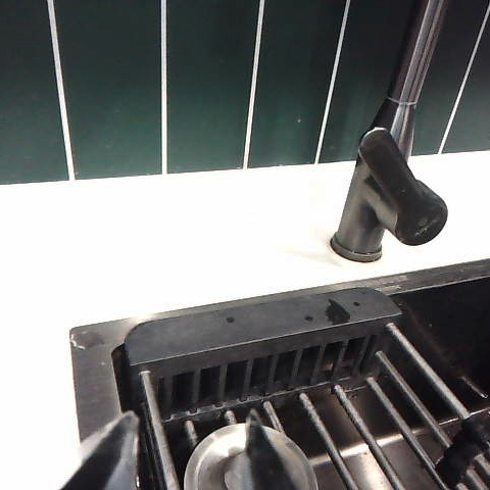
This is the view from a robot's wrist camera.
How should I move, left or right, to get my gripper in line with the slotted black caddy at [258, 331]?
right

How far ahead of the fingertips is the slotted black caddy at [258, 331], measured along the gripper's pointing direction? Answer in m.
approx. 0.196 meters

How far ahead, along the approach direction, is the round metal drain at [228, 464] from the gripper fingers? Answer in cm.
approx. 13.3 centimeters

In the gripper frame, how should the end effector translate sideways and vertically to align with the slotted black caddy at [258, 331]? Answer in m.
right by 0.023 meters, then down by 0.134 meters

